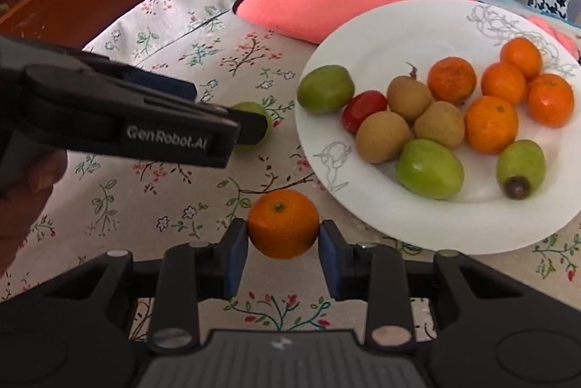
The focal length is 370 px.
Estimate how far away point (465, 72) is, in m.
0.199
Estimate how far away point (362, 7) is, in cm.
28.3
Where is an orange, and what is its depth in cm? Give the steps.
Pixel: (283, 223)
Endpoints: (277, 190), (290, 259)
Apparent size = √((290 - 277)² + (259 - 190)²) = 70 px
Physical size ≈ 2.7 cm
Depth = focal length · physical size / apparent size = 370 · 2.7 / 70 = 14.3 cm
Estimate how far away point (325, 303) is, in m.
0.168
